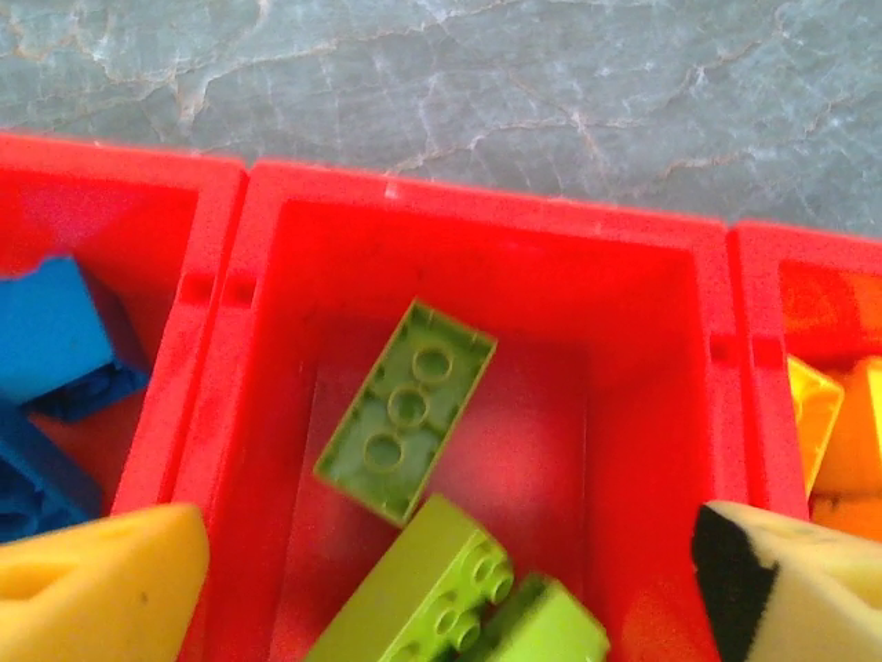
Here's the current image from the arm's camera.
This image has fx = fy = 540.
Prompt: Which way, right or left, must a person slide the blue lego at (72, 357) in this image to put it in line with the gripper?
Response: Right

Prompt: In terms of horizontal position, is the lime green brick at (383, 448) to the right of the gripper? Answer yes or no.
Response: No

